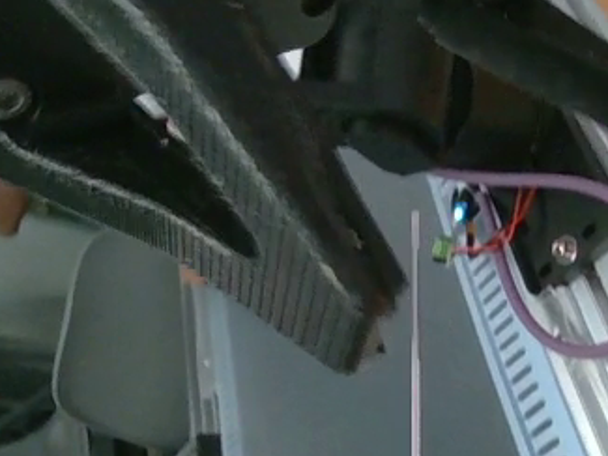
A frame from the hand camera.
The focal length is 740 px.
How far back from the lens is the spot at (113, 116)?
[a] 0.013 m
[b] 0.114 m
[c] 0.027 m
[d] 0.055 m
b
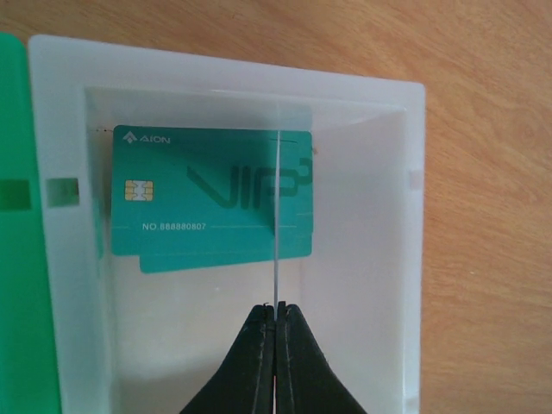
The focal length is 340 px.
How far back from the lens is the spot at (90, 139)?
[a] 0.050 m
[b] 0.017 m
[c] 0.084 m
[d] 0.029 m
c
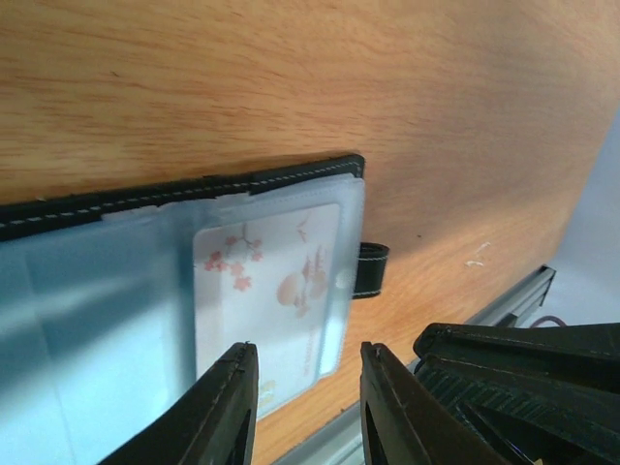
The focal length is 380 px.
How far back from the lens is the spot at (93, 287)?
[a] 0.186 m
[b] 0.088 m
b
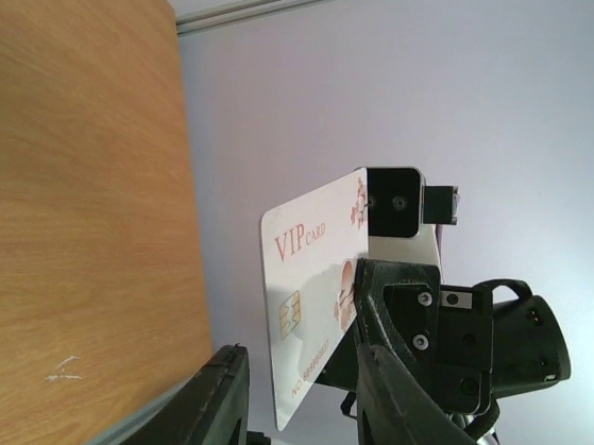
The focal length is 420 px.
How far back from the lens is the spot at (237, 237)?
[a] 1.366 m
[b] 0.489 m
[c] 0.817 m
c
